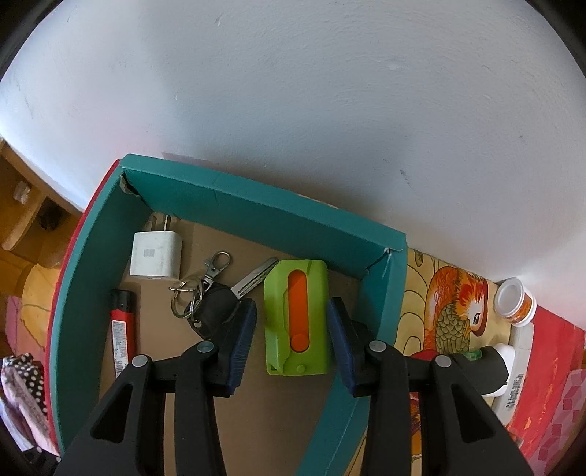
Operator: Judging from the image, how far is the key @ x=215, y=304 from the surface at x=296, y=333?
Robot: 52 millimeters
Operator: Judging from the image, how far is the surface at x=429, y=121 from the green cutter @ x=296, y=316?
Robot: 121 millimeters
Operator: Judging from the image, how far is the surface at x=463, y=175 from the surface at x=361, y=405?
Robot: 123 millimeters
